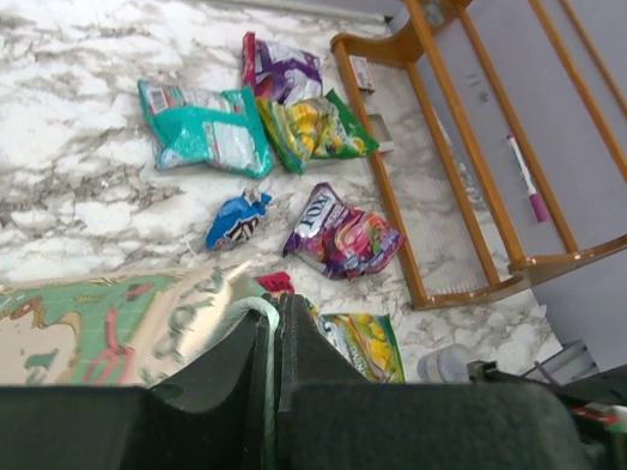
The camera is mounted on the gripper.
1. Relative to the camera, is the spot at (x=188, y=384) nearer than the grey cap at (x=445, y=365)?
Yes
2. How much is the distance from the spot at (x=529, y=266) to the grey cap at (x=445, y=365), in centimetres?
15.9 cm
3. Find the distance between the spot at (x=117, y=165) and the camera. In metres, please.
0.535 m
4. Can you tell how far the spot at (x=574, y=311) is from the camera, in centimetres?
81.0 cm
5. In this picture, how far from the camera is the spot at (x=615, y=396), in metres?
0.258 m
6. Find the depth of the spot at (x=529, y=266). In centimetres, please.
55.8 cm
